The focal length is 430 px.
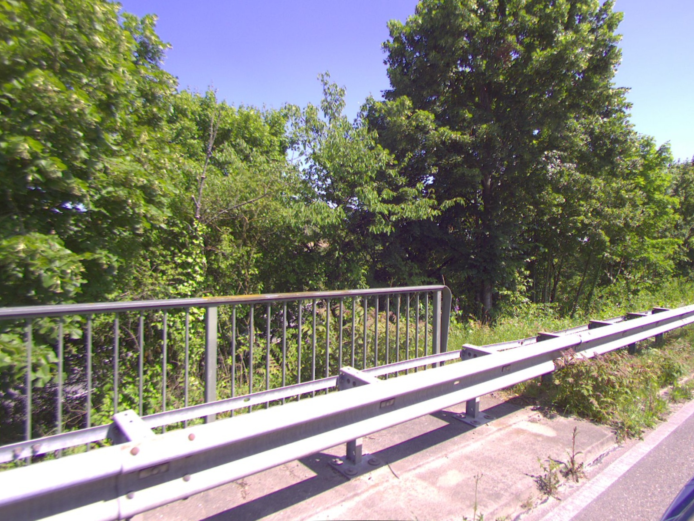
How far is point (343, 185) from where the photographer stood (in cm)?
798

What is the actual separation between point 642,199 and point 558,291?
5263 millimetres

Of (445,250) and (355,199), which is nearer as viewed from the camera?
(355,199)

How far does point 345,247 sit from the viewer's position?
949 centimetres

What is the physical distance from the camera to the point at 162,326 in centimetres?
587

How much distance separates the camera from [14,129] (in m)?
3.66

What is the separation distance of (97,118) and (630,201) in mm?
14339

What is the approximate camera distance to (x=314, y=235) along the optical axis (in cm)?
907

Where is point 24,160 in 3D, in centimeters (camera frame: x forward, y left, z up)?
(347, 251, 75)

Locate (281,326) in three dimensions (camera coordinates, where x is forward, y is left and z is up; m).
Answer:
(10.78, 1.61, -1.58)

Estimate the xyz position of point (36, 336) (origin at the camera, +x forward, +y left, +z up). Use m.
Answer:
(3.74, 2.59, -0.61)

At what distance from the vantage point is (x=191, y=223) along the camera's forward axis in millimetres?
7666

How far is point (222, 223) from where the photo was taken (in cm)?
833

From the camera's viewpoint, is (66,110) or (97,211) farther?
(97,211)

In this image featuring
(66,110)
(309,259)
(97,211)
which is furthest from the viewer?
(309,259)

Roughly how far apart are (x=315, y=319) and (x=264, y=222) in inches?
95.5

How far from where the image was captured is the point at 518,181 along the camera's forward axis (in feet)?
38.6

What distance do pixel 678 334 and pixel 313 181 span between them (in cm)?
719

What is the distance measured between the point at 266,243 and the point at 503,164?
5.56 metres

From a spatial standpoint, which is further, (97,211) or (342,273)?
(342,273)

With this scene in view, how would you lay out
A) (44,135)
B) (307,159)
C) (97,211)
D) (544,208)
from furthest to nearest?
(544,208), (307,159), (97,211), (44,135)

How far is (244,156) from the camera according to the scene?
10.8 meters

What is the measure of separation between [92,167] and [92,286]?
132cm
